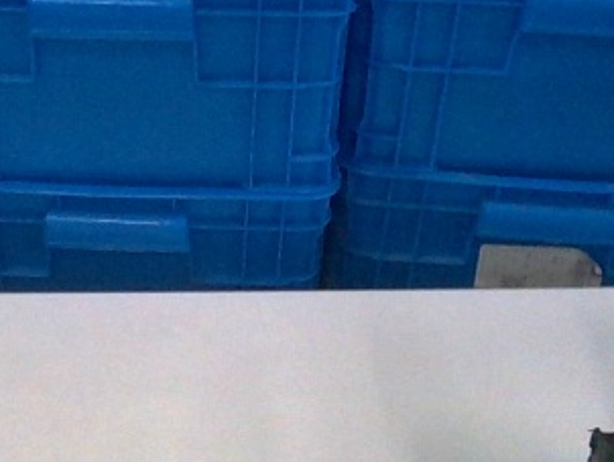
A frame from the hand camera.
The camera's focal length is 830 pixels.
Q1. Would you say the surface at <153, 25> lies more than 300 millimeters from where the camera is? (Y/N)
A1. Y.

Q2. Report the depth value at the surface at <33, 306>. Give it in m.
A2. About 0.541 meters.

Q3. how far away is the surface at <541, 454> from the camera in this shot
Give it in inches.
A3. About 18.2 inches.

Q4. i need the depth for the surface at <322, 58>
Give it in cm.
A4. About 55.0 centimeters.

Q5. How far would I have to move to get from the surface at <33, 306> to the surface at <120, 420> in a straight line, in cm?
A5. About 13.0 centimeters.

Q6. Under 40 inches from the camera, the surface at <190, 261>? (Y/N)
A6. Y.

